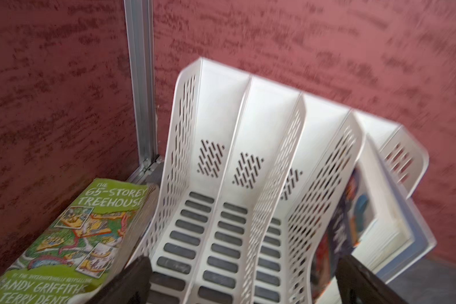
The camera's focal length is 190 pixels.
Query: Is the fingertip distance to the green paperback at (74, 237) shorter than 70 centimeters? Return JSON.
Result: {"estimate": true}
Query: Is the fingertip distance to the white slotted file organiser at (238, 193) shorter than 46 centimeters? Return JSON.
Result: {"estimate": true}
